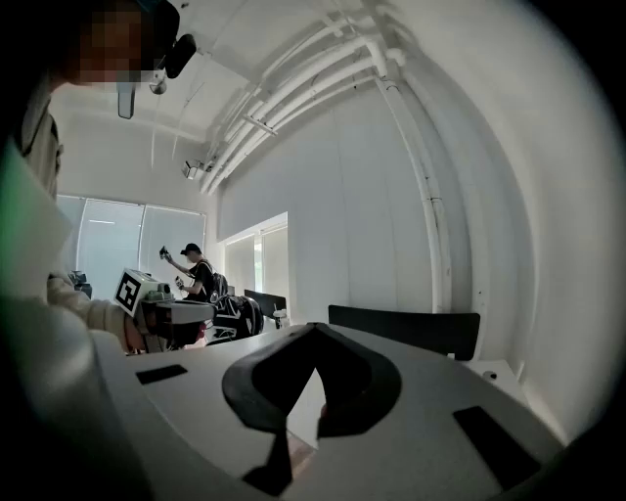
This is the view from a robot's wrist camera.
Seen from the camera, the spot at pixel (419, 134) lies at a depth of 65 centimetres.
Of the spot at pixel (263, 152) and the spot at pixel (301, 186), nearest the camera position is the spot at pixel (301, 186).
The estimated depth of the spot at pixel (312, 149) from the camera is 129 centimetres.
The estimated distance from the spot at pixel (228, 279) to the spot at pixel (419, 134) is 344 centimetres.
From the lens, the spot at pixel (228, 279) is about 276 centimetres away.
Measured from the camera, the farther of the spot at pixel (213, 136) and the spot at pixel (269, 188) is the spot at pixel (213, 136).
